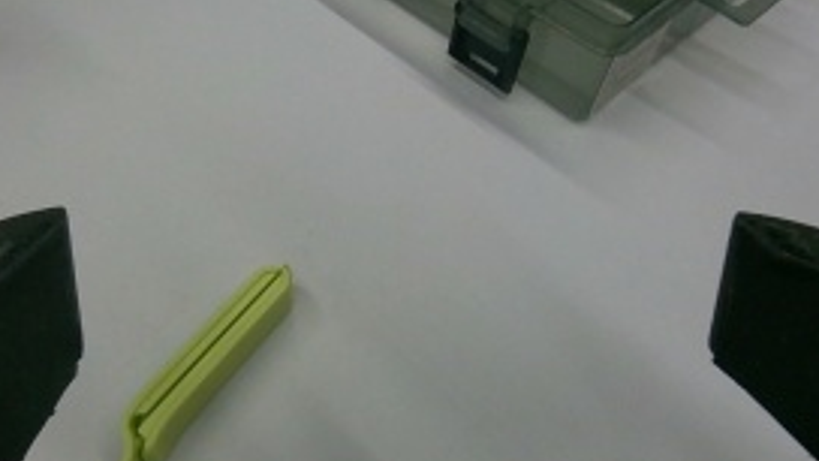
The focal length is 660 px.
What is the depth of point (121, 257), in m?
0.19
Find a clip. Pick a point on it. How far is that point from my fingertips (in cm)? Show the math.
Where the fingertips would meet: pixel (390, 230), depth ≈ 11.2 cm
Clip: pixel (200, 381), depth ≈ 15.3 cm
Ahead = object depth - fingertip depth = 15.3 - 11.2 = 4.1 cm
Right of the fingertips ≈ -4.1 cm
Down from the fingertips ≈ 3.8 cm
Straight-line distance = sqrt(ahead^2 + right^2 + down^2) = sqrt(4.1^2 + (-4.1)^2 + 3.8^2) = 6.9 cm
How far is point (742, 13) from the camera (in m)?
0.20
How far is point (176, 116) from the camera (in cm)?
22.2
